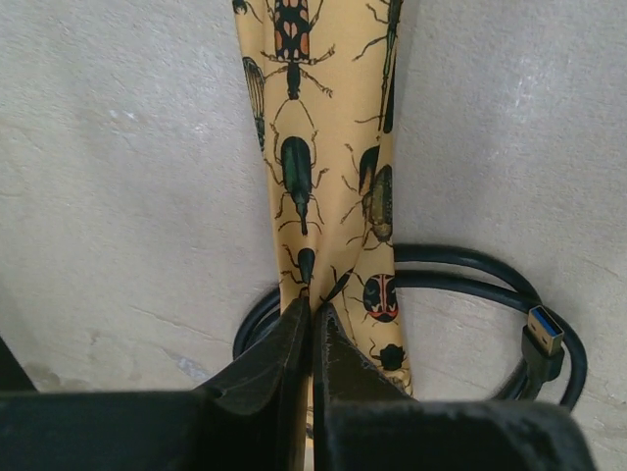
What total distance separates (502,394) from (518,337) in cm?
3.5

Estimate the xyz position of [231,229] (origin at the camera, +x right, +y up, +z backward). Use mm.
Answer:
(-29, 2, -151)

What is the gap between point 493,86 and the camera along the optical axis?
0.367 ft

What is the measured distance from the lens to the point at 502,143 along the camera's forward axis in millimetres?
121

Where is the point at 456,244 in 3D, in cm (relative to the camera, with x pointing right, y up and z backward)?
(4.9, -0.3, -14.3)

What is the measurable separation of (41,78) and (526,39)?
13.6cm

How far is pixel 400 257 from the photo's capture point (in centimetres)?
14.4

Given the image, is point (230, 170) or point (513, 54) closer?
point (513, 54)

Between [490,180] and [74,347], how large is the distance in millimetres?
197

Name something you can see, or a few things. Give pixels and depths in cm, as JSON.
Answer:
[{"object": "tan-gold beetle-print necktie", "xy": [326, 129], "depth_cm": 11.5}]

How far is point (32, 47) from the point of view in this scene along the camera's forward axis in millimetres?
122

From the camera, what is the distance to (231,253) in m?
0.158

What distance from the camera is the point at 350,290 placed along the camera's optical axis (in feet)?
0.469

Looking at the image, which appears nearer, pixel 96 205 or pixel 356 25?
pixel 356 25

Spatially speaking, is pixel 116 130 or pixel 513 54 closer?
pixel 513 54

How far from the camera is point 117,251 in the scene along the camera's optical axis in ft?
0.539

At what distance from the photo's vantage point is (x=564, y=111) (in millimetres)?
113

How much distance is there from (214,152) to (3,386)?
0.562 ft
